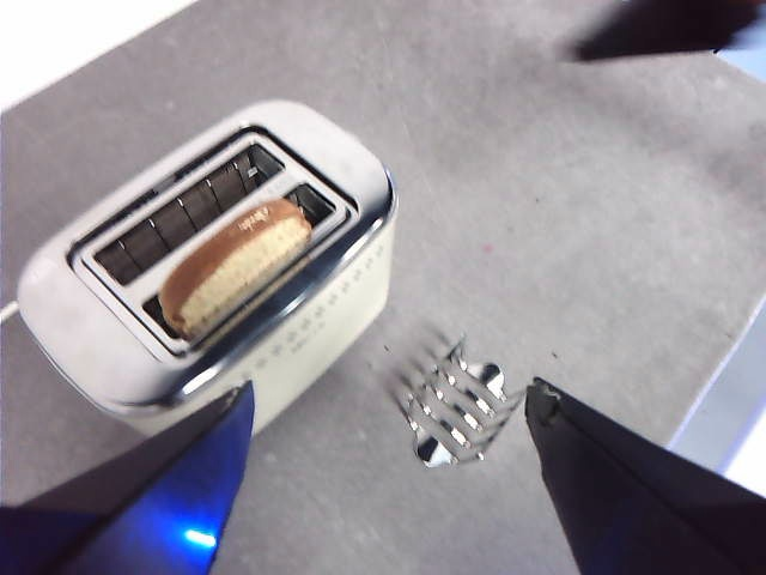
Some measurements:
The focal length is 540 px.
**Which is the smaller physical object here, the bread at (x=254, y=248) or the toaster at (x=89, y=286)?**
bread

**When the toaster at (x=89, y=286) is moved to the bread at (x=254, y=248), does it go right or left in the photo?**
right

